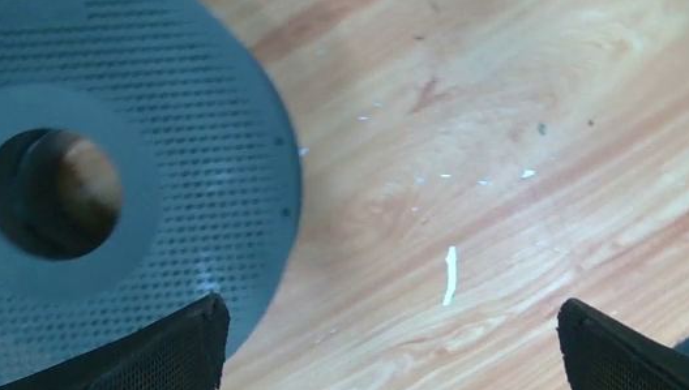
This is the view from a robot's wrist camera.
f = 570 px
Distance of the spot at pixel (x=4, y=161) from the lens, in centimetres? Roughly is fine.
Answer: 25
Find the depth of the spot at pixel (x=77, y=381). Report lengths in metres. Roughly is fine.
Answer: 0.09
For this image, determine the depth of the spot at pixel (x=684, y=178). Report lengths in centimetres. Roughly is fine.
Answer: 31
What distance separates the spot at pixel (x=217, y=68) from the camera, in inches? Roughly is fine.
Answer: 9
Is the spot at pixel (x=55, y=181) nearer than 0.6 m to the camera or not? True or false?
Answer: True
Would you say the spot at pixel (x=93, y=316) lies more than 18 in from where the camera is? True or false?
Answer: False
